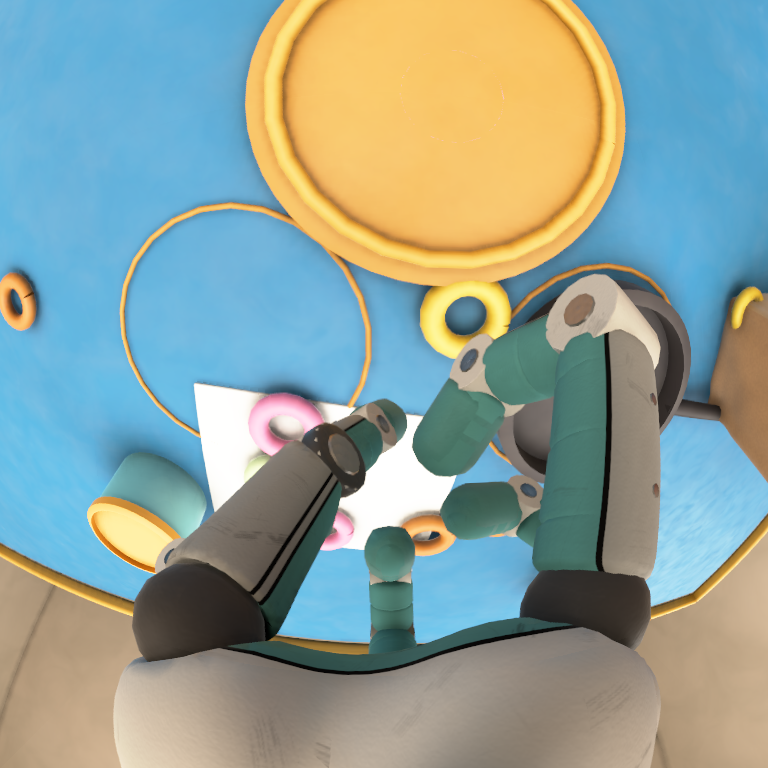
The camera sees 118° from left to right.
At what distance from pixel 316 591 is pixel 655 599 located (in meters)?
0.72

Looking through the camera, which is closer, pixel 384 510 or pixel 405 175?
pixel 405 175

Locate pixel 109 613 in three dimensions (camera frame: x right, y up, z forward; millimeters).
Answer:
(-1895, -1585, 1718)

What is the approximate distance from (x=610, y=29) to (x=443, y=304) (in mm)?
231

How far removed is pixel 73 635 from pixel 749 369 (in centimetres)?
322.0

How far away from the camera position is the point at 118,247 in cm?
20.1

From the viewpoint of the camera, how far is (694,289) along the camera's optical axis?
0.729 ft

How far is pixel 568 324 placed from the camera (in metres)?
0.06

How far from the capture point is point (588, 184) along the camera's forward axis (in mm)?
169

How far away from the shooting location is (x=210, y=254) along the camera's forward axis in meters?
0.21

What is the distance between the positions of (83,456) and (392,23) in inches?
17.89

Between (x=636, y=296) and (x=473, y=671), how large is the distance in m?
0.25

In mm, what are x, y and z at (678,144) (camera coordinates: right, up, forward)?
(210, 170, 165)

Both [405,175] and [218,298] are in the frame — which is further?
[218,298]

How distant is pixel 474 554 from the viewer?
380 mm

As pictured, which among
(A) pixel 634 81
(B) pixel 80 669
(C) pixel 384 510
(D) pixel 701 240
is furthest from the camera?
(B) pixel 80 669

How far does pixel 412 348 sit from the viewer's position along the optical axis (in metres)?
0.25

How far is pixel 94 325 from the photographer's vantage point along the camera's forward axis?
229 millimetres

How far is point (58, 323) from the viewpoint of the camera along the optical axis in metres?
0.23

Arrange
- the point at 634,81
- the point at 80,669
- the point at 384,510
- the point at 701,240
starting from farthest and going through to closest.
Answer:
the point at 80,669
the point at 384,510
the point at 701,240
the point at 634,81

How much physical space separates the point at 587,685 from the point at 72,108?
0.34m

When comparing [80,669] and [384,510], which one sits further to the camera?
[80,669]

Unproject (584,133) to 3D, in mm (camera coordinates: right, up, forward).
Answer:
(115, 144, 158)
